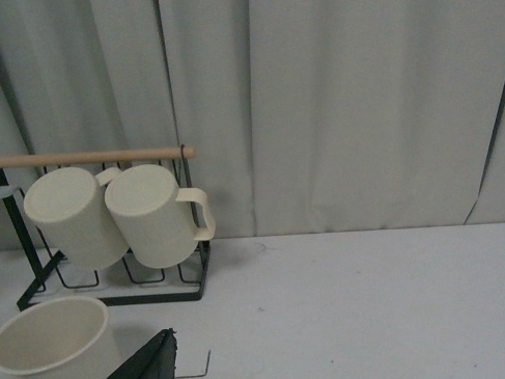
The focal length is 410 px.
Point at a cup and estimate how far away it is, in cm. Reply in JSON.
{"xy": [144, 199], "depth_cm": 42.3}
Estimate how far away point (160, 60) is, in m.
0.466
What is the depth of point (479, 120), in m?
0.546
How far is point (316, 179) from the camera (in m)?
0.581
